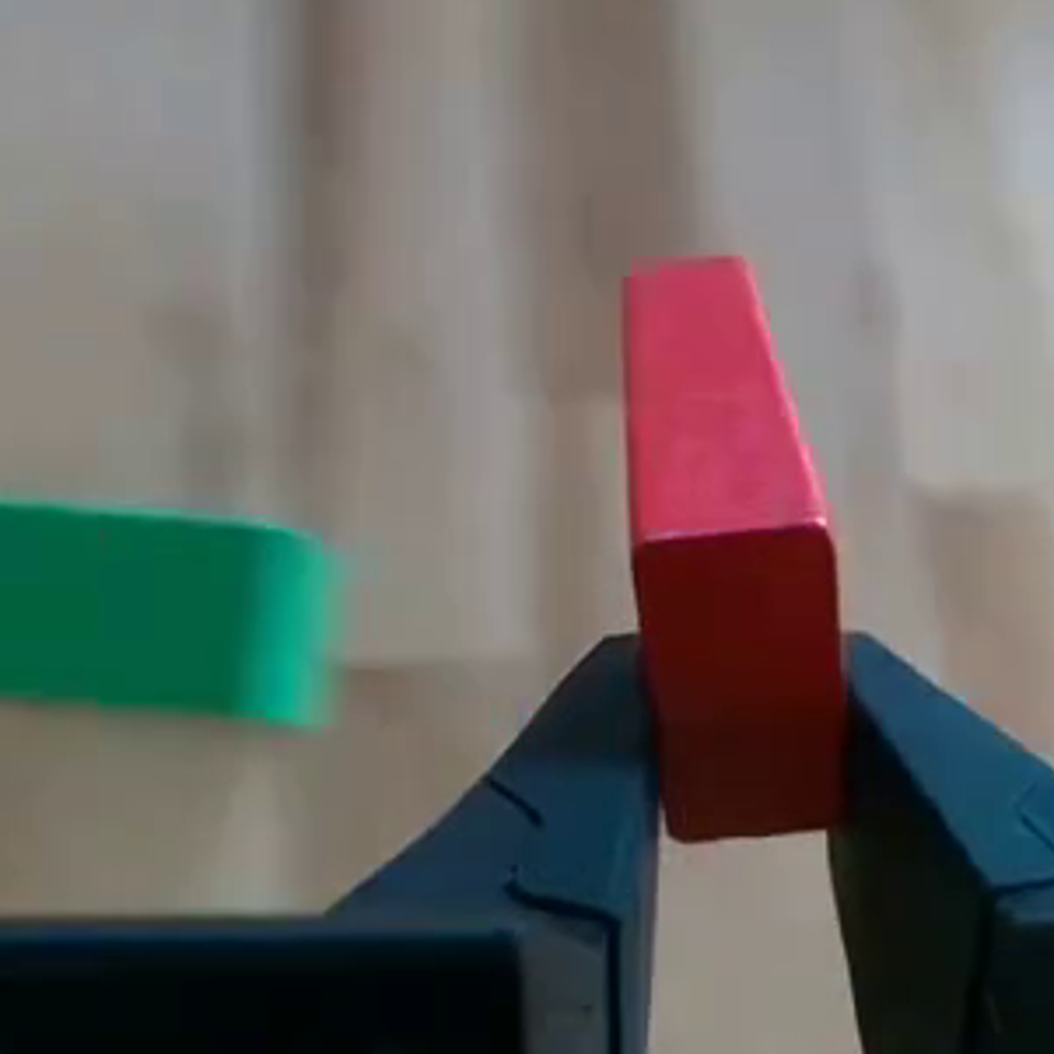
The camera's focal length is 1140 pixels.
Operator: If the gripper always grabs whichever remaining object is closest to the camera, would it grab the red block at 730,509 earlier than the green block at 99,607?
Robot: Yes.
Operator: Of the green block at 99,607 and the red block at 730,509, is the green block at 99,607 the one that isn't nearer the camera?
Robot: Yes.
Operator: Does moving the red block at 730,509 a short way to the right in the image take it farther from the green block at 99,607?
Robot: Yes.
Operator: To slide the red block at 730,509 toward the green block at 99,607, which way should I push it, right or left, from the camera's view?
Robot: Left.
